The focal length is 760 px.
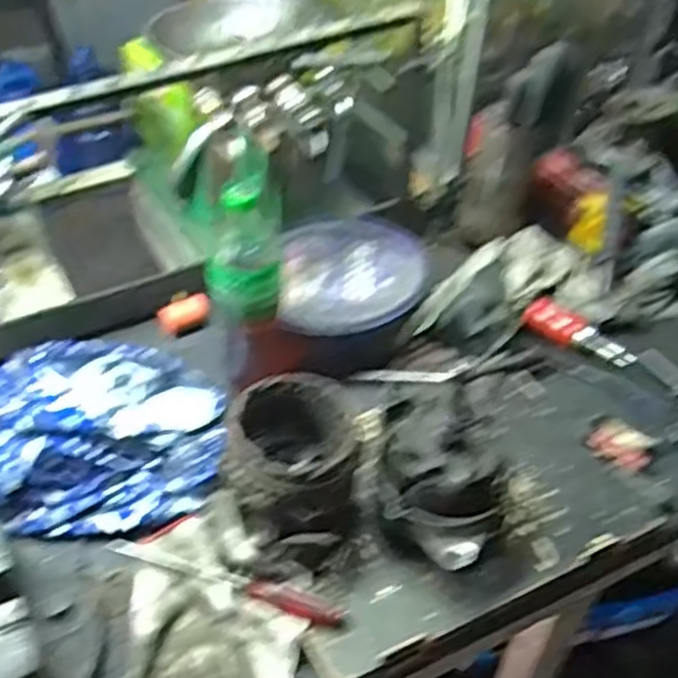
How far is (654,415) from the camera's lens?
0.912 metres

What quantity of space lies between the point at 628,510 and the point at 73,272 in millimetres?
1778

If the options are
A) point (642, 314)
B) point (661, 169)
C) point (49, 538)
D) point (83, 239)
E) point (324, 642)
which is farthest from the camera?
point (83, 239)

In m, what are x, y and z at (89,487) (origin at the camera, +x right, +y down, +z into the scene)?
(-0.273, 0.163, 0.799)

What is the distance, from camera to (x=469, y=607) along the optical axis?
0.700 meters

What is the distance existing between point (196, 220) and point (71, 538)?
657mm

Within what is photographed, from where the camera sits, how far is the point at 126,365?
87.0 cm

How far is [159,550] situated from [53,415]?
7.41 inches

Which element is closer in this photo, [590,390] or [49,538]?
[49,538]

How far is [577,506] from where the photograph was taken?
30.98 inches

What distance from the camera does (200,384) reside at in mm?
907

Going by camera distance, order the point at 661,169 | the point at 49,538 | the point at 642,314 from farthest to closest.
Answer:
the point at 661,169 → the point at 642,314 → the point at 49,538

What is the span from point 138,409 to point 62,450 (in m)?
0.106

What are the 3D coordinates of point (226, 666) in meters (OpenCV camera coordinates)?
(-0.105, 0.304, 0.658)

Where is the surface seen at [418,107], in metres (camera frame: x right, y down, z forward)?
(0.098, -0.287, 1.038)

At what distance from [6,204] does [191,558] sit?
83.3 centimetres

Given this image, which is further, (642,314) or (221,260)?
(642,314)

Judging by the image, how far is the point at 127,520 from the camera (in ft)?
2.541

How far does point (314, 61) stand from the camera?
2.994 feet

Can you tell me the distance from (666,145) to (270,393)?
83.1 cm

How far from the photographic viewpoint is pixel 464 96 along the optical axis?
1.193m

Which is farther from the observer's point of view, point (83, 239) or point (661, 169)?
point (83, 239)

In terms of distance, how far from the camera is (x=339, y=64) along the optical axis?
90.3 centimetres
